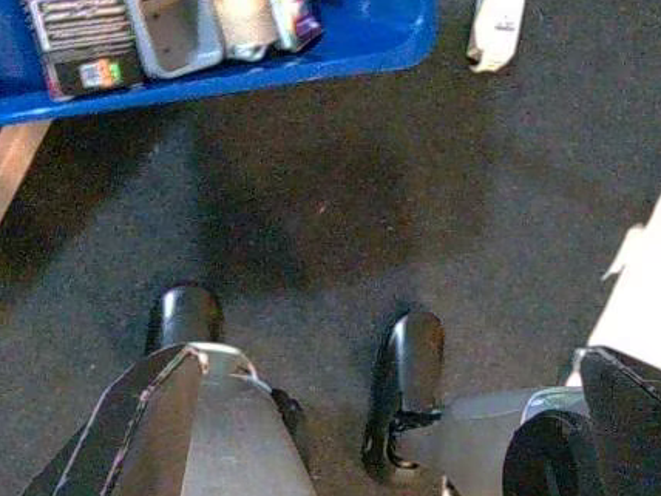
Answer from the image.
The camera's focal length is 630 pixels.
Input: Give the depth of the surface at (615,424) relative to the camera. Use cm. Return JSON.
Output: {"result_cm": 9.6}
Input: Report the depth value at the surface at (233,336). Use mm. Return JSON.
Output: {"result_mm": 665}
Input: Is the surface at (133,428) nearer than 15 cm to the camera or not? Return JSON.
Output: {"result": true}
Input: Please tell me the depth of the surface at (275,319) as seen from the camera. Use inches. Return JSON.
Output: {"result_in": 26.5}
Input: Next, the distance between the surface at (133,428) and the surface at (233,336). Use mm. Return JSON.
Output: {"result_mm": 595}
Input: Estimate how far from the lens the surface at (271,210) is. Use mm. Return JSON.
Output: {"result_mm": 668}
